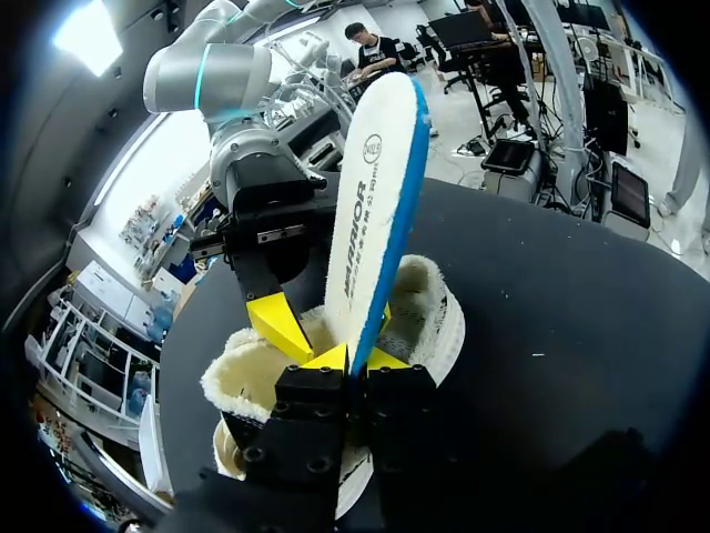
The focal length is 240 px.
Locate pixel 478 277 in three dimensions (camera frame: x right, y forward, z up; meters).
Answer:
(0.095, 0.166, -0.012)

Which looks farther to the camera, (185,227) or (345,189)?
(185,227)

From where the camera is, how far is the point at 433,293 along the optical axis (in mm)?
133

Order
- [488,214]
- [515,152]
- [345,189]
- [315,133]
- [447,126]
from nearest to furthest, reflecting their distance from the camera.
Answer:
[345,189]
[488,214]
[515,152]
[315,133]
[447,126]

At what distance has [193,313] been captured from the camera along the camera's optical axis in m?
0.45

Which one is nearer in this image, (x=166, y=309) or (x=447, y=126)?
(x=447, y=126)

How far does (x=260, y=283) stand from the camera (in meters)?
0.12

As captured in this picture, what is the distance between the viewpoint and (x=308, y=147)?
3.801 feet

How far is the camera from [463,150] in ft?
5.15

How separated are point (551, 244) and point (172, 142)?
4.77 metres

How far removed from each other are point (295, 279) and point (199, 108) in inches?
9.81

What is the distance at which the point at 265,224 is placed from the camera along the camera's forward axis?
14.8cm

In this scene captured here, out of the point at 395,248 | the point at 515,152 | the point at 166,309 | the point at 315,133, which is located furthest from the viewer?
the point at 166,309

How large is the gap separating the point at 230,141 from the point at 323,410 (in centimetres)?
24.3

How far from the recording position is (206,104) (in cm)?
17.9

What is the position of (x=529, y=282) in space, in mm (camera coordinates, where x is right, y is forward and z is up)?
(127, 139, -16)

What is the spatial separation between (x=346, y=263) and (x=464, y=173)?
1.63 m

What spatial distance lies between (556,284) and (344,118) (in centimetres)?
189.4

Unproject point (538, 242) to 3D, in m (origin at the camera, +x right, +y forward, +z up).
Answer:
(0.148, 0.150, 0.015)

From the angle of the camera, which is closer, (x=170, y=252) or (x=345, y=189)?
(x=345, y=189)

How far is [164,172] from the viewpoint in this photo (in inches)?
113.52

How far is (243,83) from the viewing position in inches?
7.11

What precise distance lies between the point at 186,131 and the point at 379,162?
15.260ft
